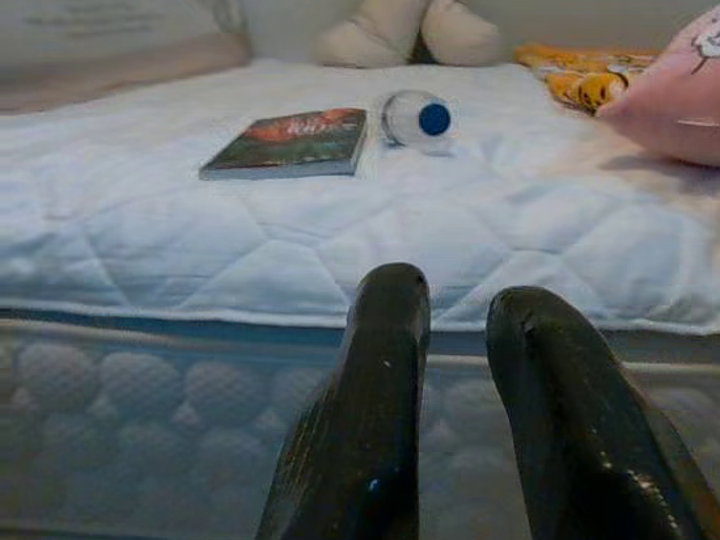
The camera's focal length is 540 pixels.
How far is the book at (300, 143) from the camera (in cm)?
55.2
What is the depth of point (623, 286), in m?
0.38
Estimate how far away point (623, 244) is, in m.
0.40
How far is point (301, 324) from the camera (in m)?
0.38
